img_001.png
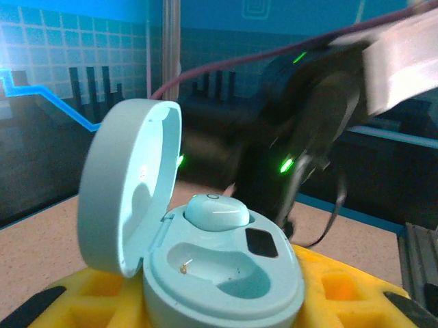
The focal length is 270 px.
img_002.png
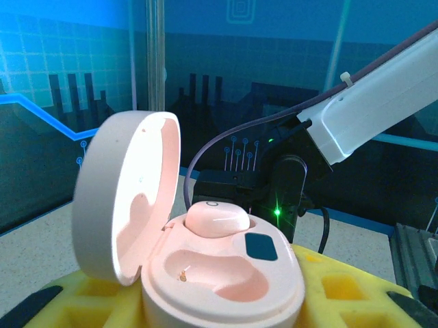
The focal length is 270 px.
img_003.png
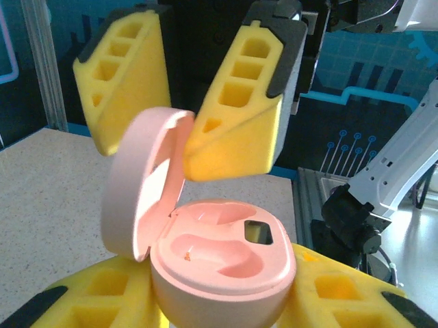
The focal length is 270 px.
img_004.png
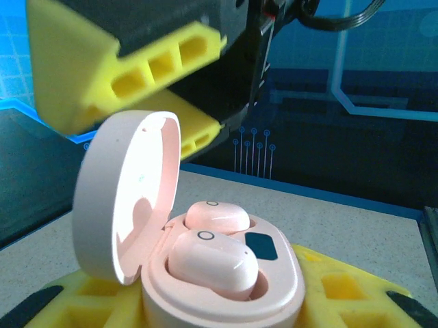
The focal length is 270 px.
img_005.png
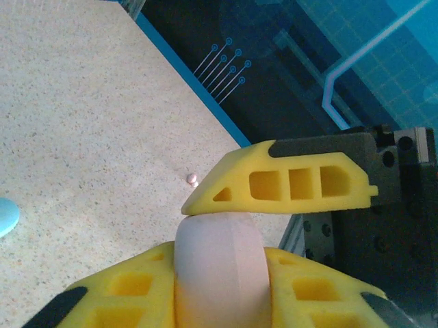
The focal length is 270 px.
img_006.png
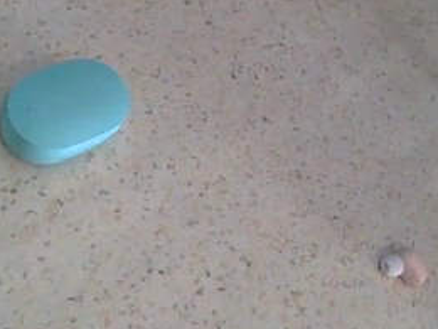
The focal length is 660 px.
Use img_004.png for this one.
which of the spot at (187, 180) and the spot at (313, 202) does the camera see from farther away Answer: The spot at (187, 180).
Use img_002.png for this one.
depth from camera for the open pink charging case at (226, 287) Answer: 0.062 meters.
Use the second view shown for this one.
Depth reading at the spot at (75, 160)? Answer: 0.665 meters.
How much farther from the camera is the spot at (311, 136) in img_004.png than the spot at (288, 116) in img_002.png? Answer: 0.359 meters.
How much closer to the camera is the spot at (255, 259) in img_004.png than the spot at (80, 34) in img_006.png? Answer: 0.285 meters.
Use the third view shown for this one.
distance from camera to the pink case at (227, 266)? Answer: 0.068 meters.
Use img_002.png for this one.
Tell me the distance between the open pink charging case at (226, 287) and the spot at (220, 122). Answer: 0.742 meters.
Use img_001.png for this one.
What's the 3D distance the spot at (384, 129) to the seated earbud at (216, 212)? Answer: 0.665 meters.
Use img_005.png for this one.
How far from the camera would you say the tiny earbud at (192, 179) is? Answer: 0.499 meters.
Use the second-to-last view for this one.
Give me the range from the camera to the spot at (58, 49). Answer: 0.473 meters.
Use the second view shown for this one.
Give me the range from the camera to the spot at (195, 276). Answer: 0.064 meters.
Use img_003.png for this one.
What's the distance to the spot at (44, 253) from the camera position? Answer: 0.417 meters.
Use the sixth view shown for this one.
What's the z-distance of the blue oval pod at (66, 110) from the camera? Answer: 0.296 meters.
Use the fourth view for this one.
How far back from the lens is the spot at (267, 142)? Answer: 0.725 meters.
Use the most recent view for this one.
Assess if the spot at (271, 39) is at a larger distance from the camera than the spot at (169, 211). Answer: Yes.
